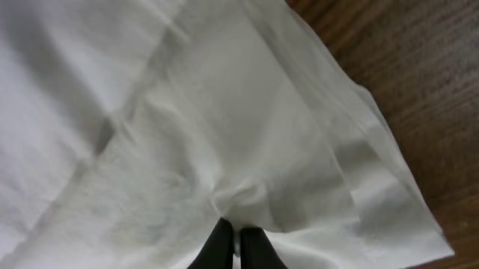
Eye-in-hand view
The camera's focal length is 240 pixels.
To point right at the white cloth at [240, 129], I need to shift 0.1 centimeters right and 3.7 centimeters up.
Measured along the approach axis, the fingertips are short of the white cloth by 0.7 centimeters.
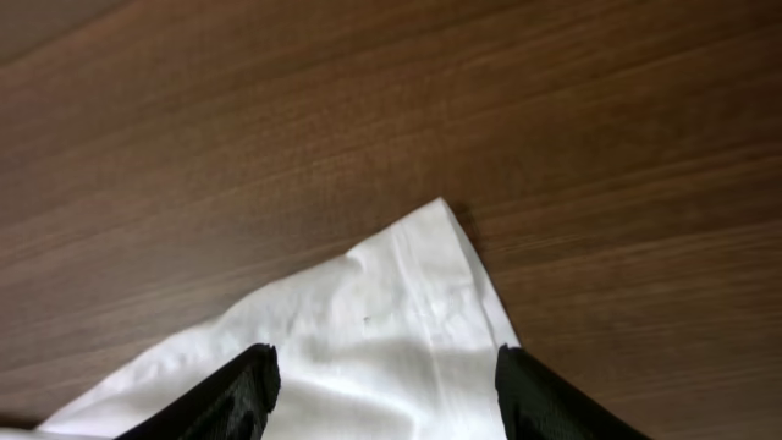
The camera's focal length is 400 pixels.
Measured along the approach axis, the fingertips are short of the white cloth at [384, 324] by 6.3 centimeters.
